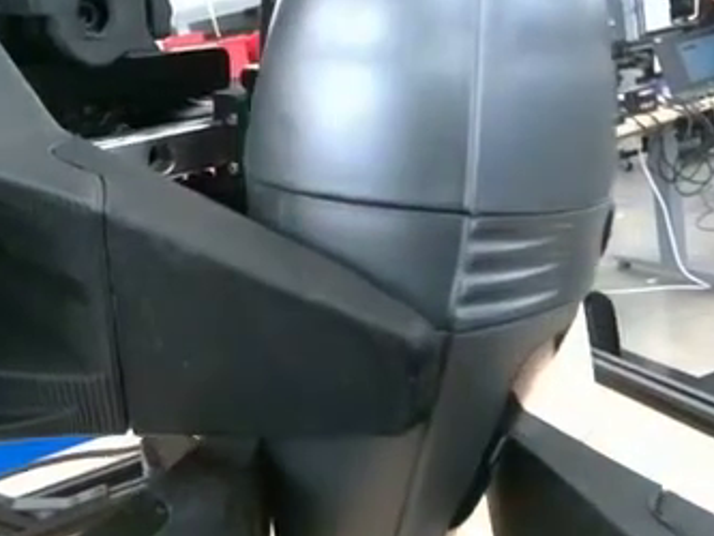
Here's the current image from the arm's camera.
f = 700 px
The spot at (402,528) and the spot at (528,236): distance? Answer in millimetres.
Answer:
39 millimetres
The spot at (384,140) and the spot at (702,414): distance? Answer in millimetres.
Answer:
525 millimetres
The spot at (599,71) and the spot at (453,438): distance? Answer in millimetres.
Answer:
46 millimetres
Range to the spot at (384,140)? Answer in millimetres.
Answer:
77 millimetres
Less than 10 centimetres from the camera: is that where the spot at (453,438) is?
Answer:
yes
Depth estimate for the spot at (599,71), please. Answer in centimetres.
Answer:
8.4 centimetres
